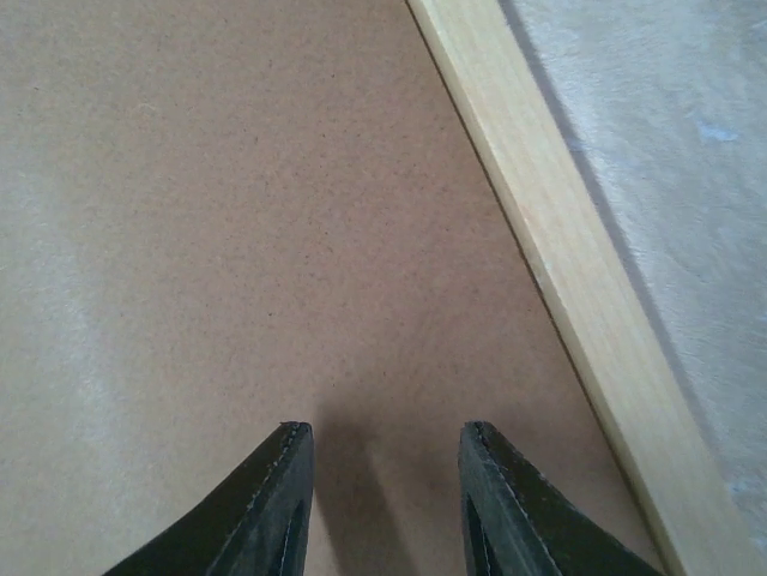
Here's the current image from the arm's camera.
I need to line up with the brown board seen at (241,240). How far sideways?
left by 3.4 centimetres
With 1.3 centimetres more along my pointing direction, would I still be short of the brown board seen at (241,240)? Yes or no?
yes
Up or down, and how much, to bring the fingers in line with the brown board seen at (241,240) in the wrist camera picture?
up by 3.4 centimetres
